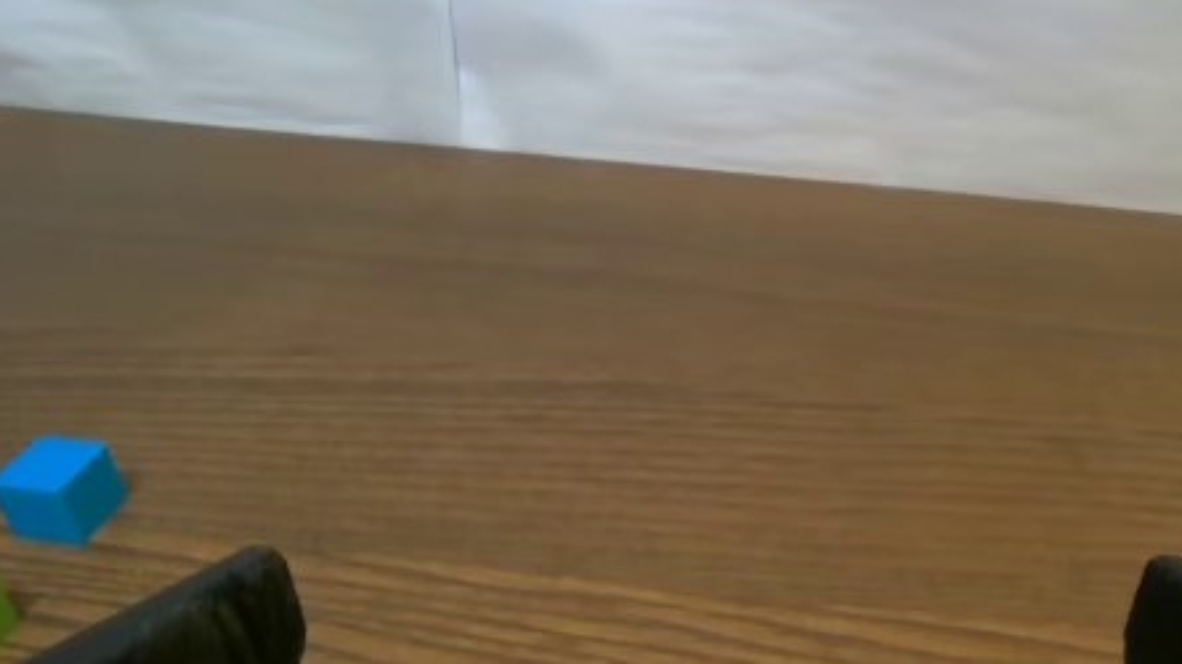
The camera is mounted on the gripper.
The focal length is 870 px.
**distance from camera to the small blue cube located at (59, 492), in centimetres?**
It's about 29.9 cm away.

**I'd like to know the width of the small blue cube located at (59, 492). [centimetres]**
4.3 cm wide.

